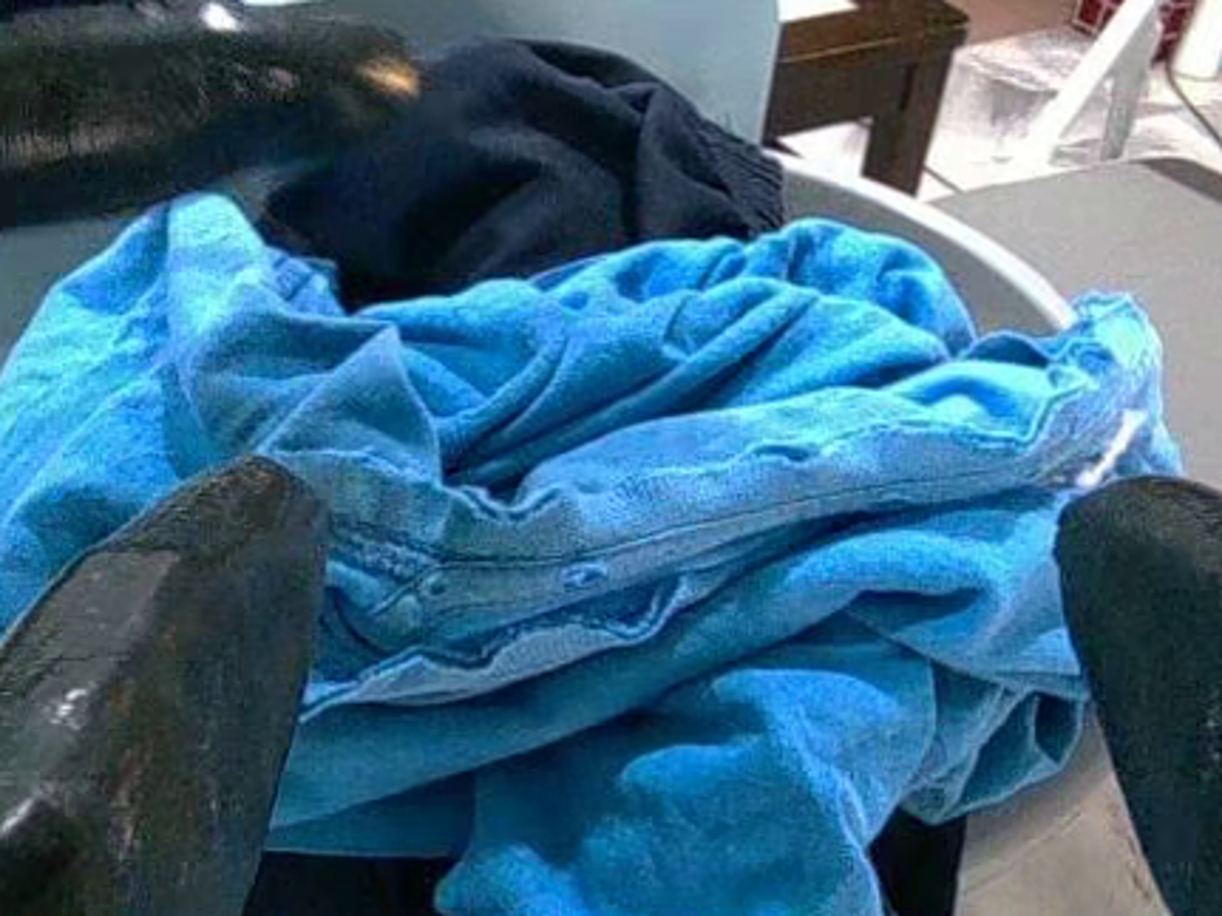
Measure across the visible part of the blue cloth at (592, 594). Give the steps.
True span ≈ 23.1 cm
Edges: (84, 268), (937, 817)
Apparent span = √((937 - 84)² + (817 - 268)²) = 1014 px
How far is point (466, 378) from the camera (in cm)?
23.6
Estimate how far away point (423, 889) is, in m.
0.210
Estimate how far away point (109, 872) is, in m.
0.063
